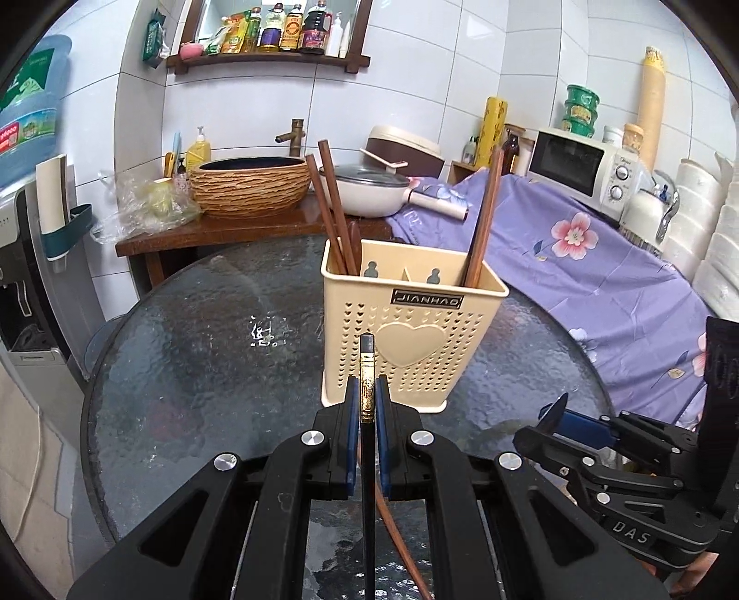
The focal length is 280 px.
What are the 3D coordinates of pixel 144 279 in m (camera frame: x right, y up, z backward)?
(-0.698, 0.097, -0.676)

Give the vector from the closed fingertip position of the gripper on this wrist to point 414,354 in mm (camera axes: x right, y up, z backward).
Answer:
(37, -2, -99)

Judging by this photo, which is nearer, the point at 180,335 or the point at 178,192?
the point at 180,335

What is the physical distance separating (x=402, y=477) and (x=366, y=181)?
29.68 inches

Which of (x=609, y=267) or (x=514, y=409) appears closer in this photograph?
(x=514, y=409)

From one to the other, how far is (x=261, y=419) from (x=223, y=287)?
0.872ft

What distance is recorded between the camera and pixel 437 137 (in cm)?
110.3

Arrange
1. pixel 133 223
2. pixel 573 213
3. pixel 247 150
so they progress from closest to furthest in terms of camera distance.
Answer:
1. pixel 133 223
2. pixel 573 213
3. pixel 247 150

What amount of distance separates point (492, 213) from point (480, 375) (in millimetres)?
209

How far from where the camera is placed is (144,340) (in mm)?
298

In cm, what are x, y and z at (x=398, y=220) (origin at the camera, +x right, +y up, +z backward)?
(8.9, 26.8, -81.5)

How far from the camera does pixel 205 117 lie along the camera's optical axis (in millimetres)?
741

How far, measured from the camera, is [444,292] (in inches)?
7.61

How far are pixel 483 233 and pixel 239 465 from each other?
249 millimetres

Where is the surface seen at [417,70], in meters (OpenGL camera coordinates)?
(0.209, 1.024, -0.876)

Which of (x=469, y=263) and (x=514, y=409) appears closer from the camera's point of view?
(x=469, y=263)

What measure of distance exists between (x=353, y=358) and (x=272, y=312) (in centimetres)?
21.1

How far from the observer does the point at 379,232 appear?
2.548 ft

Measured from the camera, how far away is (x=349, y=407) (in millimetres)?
98

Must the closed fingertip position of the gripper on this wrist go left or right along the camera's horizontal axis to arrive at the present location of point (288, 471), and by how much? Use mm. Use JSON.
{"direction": "left", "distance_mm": 21}

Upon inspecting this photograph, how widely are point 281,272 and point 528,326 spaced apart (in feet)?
1.513

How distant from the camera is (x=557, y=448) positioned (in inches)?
4.35

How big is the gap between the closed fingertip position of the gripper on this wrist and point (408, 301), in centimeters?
8.3

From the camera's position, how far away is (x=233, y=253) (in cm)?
53.2

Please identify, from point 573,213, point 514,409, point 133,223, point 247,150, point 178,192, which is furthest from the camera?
point 247,150

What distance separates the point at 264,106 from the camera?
808 millimetres

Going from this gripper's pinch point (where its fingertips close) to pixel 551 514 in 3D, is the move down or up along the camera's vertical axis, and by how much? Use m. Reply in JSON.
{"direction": "down", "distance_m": 0.016}
